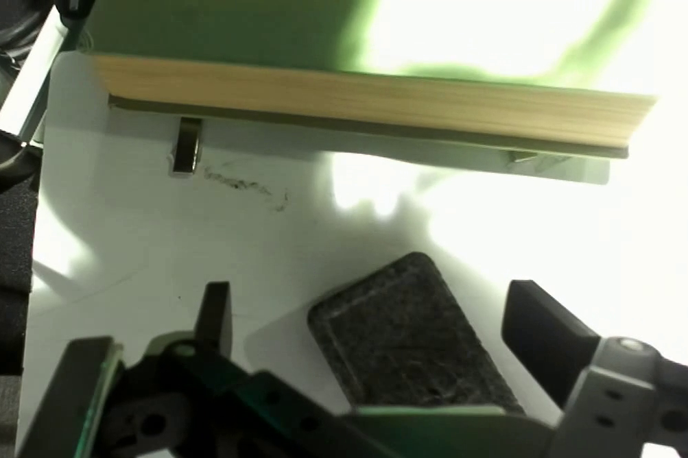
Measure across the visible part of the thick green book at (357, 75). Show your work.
Actual size ~ 20.3 cm
Edge pixels: (101, 75), (651, 75)
Apparent size = 651 - 101 = 550 px
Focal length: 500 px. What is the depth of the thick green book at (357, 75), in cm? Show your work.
Depth = focal length * actual size / apparent size = 500 * 20.3 / 550 = 18.5 cm
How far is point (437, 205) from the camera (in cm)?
21.6
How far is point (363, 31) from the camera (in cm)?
18.5
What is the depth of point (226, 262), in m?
0.22
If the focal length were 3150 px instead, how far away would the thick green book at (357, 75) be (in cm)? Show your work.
Depth = focal length * actual size / apparent size = 3150 * 20.3 / 550 = 116.3 cm
